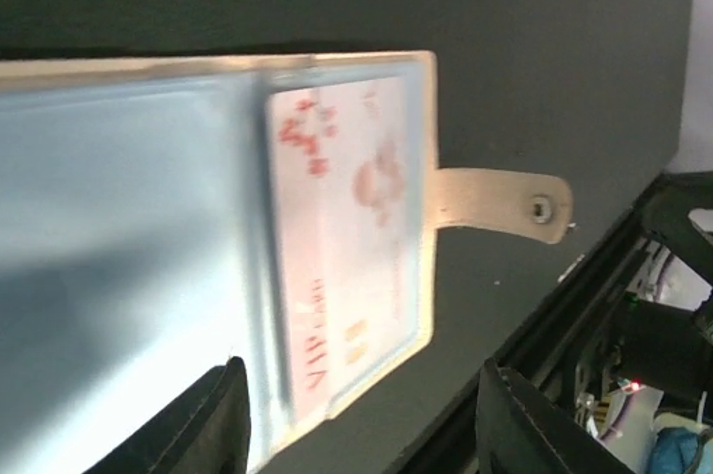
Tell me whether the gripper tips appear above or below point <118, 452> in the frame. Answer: above
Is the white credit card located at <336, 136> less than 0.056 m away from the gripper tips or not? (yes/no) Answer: no
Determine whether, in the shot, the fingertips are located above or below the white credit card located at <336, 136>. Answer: below
